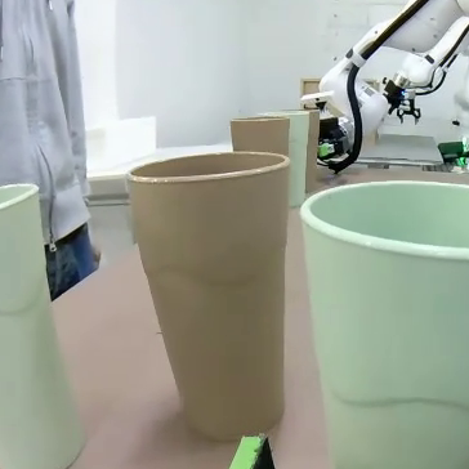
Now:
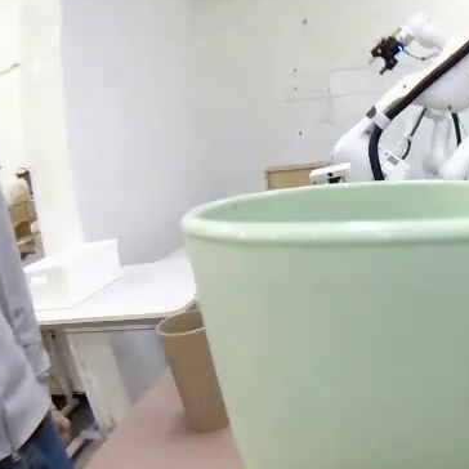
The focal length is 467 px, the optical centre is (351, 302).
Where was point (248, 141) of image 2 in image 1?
[282, 59]
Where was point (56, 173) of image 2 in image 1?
[99, 56]
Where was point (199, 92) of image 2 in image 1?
[240, 6]
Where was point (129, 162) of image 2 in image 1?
[169, 59]
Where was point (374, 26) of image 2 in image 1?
out of view
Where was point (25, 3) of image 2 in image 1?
out of view
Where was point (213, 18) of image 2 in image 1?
out of view
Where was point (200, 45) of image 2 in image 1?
out of view
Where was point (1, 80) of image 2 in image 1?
out of view
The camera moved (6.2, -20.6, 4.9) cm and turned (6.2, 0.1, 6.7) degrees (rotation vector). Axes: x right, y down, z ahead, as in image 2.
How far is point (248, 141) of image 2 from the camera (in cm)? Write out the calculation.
Match in image 1: (282, 59)
Lens distortion: too large to triangulate
Depth ≈ 348.7 cm
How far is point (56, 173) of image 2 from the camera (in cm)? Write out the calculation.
Match in image 1: (99, 56)
Lens distortion: too large to triangulate
Depth ≈ 174.5 cm
